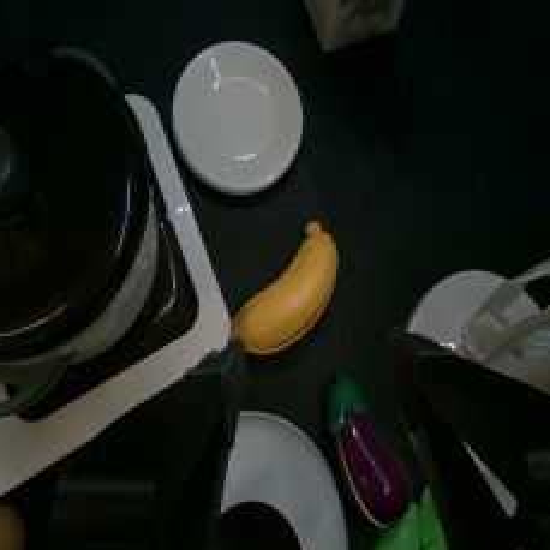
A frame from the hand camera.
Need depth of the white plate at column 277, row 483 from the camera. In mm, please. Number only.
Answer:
245
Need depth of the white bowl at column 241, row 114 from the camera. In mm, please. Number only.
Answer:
301
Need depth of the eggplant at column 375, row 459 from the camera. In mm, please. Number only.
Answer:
234
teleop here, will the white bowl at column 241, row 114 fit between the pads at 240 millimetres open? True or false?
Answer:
True.
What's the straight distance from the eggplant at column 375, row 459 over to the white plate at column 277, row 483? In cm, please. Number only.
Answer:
6.5
